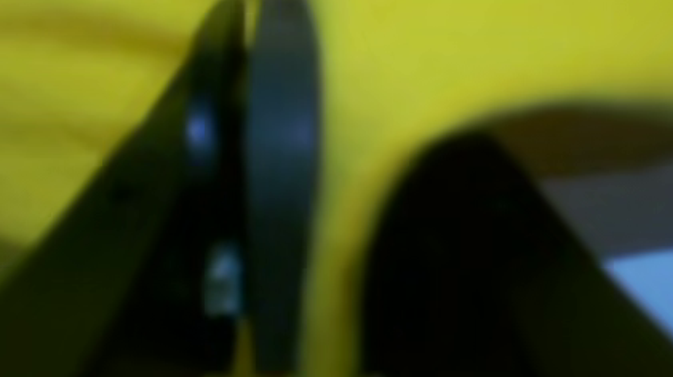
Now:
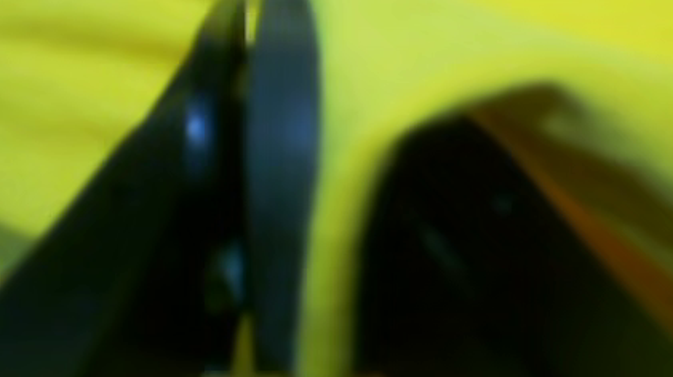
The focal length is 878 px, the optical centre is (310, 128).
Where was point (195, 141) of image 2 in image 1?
on the gripper
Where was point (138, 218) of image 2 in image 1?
on the gripper
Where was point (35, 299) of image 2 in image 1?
on the gripper
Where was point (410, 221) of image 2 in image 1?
on the gripper
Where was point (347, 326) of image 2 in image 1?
on the gripper
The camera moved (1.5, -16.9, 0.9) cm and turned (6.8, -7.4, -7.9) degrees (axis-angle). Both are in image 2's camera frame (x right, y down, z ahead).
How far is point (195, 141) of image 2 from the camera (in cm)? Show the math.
Same point in image 1: it moves with the camera, so can't triangulate
Depth ≈ 9.0 cm
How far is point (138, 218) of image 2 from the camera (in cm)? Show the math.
Same point in image 1: it moves with the camera, so can't triangulate
Depth ≈ 8.1 cm
